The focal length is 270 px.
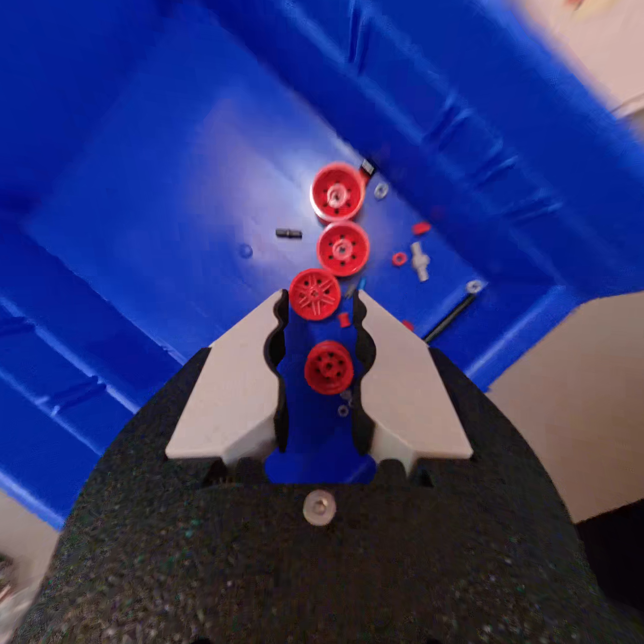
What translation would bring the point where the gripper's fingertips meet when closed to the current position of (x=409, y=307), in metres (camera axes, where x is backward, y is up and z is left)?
(-0.026, -0.005, -0.058)

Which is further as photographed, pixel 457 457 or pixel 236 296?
pixel 236 296

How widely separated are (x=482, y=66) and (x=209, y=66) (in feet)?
0.530

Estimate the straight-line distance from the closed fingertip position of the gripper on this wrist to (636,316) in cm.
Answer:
20.4

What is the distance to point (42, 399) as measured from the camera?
123 millimetres

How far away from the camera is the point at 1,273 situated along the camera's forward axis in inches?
5.91

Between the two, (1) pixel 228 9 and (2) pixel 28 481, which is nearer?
(2) pixel 28 481

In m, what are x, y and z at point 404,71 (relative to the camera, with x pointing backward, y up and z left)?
(-0.099, 0.092, -0.030)

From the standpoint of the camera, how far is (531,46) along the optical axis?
0.070 metres

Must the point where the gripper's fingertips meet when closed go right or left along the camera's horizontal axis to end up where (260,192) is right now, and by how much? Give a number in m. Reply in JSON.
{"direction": "left", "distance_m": 0.039}

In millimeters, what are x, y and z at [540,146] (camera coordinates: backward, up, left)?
(-86, 56, -70)

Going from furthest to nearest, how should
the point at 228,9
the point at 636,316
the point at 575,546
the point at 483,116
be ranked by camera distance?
the point at 636,316
the point at 228,9
the point at 483,116
the point at 575,546

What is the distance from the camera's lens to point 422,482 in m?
0.063

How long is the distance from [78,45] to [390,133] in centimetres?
17.3

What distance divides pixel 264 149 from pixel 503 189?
0.444ft

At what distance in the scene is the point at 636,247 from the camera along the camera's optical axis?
0.090 meters

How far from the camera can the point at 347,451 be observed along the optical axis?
0.170 metres

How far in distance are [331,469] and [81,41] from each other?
0.279m

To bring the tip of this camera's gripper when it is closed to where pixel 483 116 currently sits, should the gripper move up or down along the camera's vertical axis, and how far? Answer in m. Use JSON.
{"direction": "up", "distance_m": 0.055}

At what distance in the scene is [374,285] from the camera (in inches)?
6.99

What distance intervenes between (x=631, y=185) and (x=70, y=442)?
225 mm

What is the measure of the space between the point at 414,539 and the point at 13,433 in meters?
0.154

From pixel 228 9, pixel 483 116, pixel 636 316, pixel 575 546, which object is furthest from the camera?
pixel 636 316

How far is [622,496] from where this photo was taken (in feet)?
0.640

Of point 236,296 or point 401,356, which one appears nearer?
point 401,356

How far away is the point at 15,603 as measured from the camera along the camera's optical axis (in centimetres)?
22.9

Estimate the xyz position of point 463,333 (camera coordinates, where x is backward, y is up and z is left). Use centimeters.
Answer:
(-16.2, -0.7, -8.5)
